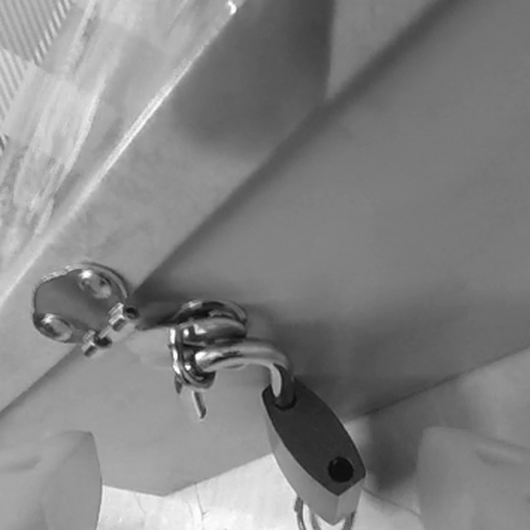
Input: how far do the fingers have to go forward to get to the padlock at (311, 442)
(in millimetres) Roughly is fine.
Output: 16 mm
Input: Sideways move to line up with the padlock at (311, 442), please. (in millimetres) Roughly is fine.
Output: 11 mm to the right
